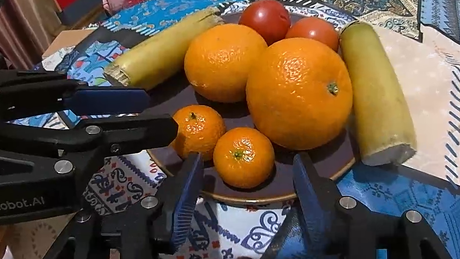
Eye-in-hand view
> So the gripper opens to 52 millimetres. Is the small orange at (244, 154) narrow enough for it?
yes
> Pick the small orange at (244, 154) as your reference: is the dark brown plate at (332, 159) to the left or to the right in the frame?
right
